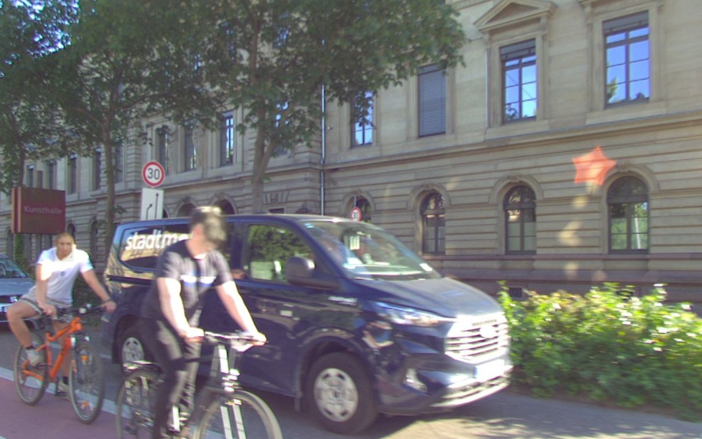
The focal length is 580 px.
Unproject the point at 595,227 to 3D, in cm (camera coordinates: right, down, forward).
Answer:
(777, 25, 1898)

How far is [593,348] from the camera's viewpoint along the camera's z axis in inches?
254

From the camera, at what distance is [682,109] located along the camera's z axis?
17.9m

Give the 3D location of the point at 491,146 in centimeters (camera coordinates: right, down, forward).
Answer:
(495, -250, 2100)

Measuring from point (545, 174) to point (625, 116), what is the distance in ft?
9.54

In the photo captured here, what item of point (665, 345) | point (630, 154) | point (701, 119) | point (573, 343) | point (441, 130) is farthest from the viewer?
point (441, 130)

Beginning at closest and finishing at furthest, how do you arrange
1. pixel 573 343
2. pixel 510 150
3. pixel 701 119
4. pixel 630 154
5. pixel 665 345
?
pixel 665 345 < pixel 573 343 < pixel 701 119 < pixel 630 154 < pixel 510 150

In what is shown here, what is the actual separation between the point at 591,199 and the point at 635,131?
2327mm

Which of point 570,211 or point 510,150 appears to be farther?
point 510,150

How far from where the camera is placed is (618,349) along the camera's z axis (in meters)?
6.10

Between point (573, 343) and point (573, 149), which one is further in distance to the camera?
point (573, 149)

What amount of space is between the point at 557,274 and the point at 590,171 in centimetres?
338

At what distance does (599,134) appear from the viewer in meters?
19.0

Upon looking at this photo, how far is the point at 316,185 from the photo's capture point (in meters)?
25.6

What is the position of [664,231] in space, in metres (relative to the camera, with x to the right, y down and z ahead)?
(9.33, 0.37, 17.87)

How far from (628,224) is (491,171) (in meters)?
4.76

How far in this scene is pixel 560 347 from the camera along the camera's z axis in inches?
263

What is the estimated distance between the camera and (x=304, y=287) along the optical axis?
526cm

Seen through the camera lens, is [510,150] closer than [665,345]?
No

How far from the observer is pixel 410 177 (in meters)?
23.2

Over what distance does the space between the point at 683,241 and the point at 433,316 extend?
15.7 meters

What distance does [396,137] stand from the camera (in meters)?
24.0

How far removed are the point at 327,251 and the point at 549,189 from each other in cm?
1639
